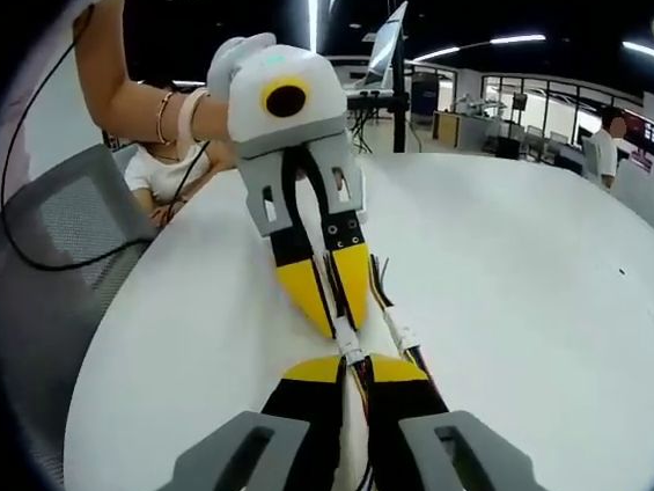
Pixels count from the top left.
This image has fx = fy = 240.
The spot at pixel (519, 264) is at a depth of 17.6 cm.
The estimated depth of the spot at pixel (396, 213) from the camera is 27.3 cm.
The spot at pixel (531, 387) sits 8.5 cm from the camera.
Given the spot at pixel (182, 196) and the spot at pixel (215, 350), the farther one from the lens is the spot at pixel (182, 196).
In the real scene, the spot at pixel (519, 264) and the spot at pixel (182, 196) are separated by 85.8 cm, point to point.
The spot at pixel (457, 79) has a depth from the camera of 450.8 cm.
